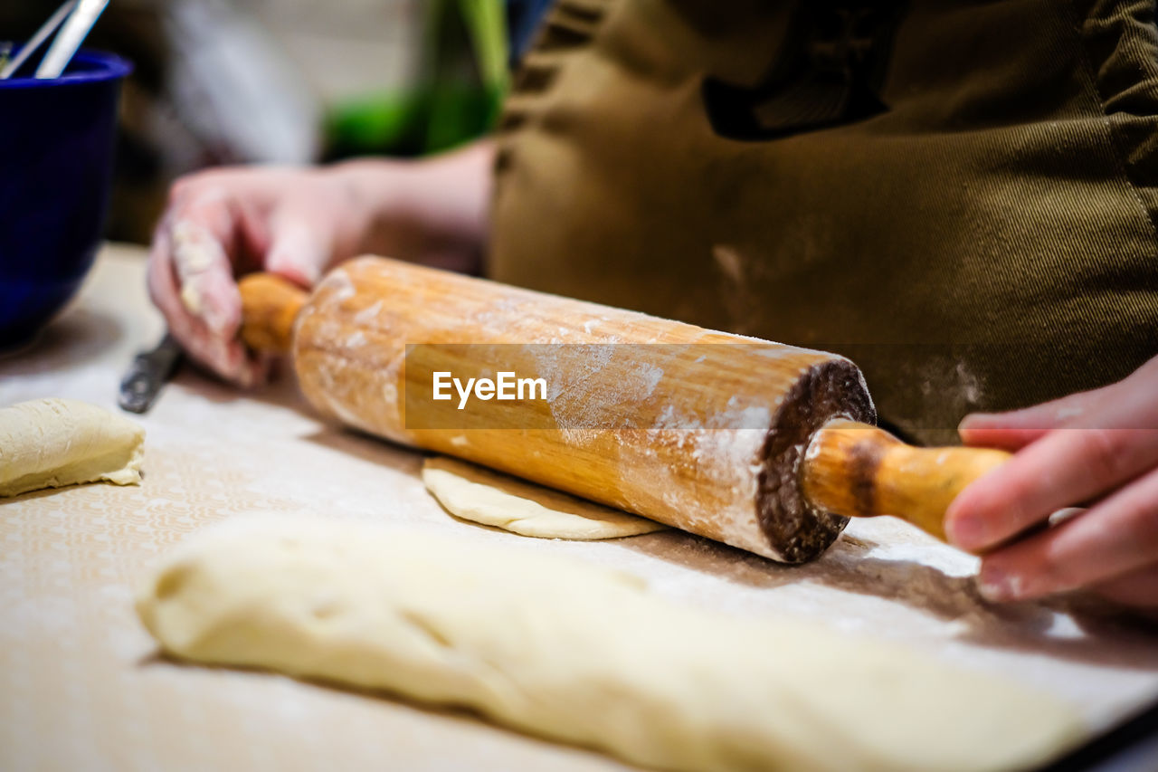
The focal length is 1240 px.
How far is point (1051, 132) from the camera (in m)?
0.595
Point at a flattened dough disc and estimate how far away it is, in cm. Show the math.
Position in the image: (525, 506)
Endpoints: (422, 480), (664, 528)
Span in pixels = sqrt((664 - 422)^2 + (528 - 480)^2) = 247 px
Physical span: about 12.1 cm
Distance = focal length * physical span / span in pixels = 1240 * 12.1 / 247 = 60.7 cm
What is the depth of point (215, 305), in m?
0.728
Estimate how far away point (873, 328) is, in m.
0.647
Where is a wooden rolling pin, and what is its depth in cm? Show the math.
Position in the image: (611, 403)
Endpoints: (246, 309), (958, 490)
Span in pixels = sqrt((958 - 246)^2 + (490 - 309)^2) = 735 px
Physical span: about 34.3 cm
Distance = focal length * physical span / span in pixels = 1240 * 34.3 / 735 = 57.9 cm
